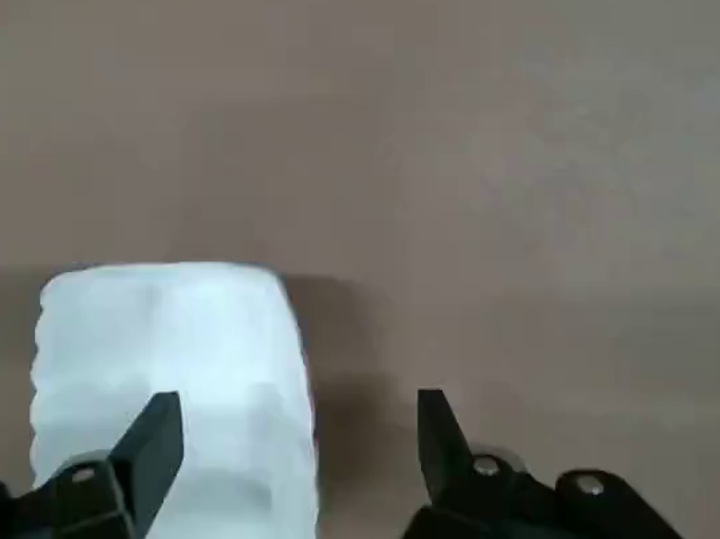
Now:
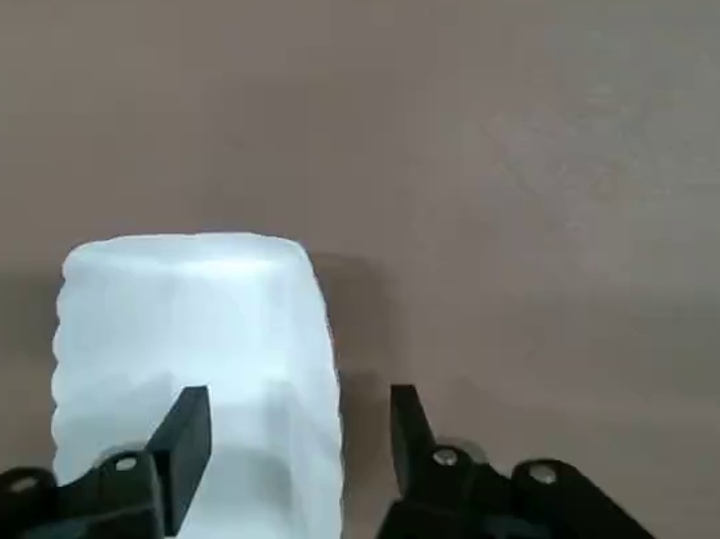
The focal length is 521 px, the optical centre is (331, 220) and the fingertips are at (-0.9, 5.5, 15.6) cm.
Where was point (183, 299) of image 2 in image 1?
[159, 316]
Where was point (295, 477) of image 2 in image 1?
[275, 479]
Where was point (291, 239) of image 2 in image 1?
[267, 266]
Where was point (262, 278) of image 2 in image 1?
[236, 300]
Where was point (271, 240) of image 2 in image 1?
[246, 269]
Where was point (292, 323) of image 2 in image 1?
[266, 339]
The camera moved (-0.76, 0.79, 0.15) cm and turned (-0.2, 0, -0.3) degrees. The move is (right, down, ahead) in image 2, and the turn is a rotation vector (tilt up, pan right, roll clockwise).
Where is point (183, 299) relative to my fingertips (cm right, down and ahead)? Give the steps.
Same point in image 1: (159, 316)
Lens distortion: small
With the camera's turn undone = (159, 316) rotated by (0.2, 0, 0.3) degrees = (159, 313)
Disparity in x = 159 − 183 = -24 px
Pixels from centre = 159 − 331 = -172 px
Depth = (focal length × move right − pixels from centre × move ahead) / disparity = (521 × (-0.76) − (-172) × 0.15) / (-24) = (-395.96 − (-25.8)) / (-24) = -370.16 / (-24) = 15.4 cm
Right of the camera = (x − centre x) × depth / focal length = (183 − 331) × 15.4 / 521 = -4.4 cm
Down from the camera = (y − centre y) × depth / focal length = (299 − 220) × 15.4 / 521 = 2.3 cm
From the fingertips = (right, down, depth) − fingertips = (-4.4, 2.3, 15.4) − (-0.9, 5.5, 15.6) = (-3.5, -3.2, -0.2) cm
Between the fingers? no
